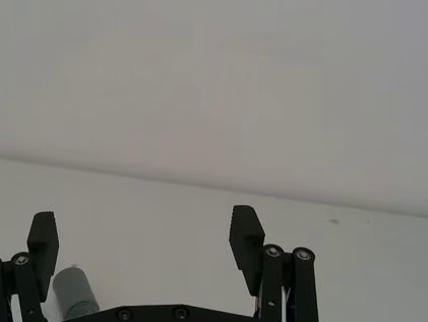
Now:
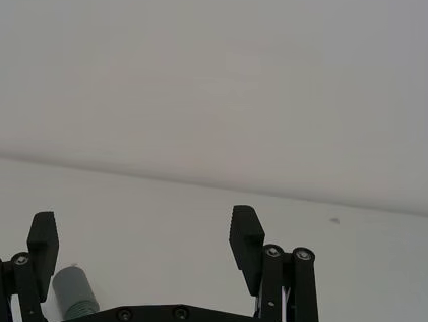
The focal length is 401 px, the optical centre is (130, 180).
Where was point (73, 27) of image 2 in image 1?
[73, 27]
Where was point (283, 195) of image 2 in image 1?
[283, 195]
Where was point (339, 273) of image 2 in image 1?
[339, 274]
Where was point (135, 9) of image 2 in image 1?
[135, 10]
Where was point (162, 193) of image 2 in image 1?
[162, 193]
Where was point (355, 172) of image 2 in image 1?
[355, 173]
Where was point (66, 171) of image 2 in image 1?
[66, 172]
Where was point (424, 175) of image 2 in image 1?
[424, 176]
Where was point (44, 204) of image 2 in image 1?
[44, 204]
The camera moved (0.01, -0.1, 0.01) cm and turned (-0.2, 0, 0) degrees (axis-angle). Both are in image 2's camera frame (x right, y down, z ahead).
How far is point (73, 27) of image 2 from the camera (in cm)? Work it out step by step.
In image 1: (73, 27)
Lens distortion: small
Corrected for the turn = (73, 27) rotated by (0.2, 0, 0) degrees = (73, 25)
Disparity in y = 25 - 27 = -2 px, too small to triangulate
Depth by eye: about 41.8 cm
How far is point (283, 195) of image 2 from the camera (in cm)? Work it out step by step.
In image 1: (283, 195)
Lens distortion: small
Corrected for the turn = (283, 195) rotated by (0.2, 0, 0) degrees = (283, 194)
Disparity in y = 194 - 195 = -1 px, too small to triangulate
Depth by eye: about 45.7 cm
